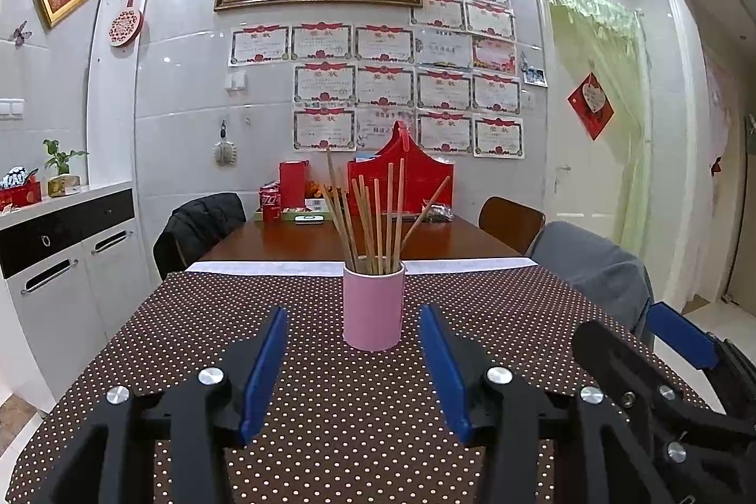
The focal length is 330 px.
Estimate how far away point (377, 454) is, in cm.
24.2
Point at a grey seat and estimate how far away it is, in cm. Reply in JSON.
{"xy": [589, 262], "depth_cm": 62.6}
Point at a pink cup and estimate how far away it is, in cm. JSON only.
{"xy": [371, 298], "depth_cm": 38.9}
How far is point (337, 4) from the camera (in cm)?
121.2
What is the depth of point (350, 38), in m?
1.26
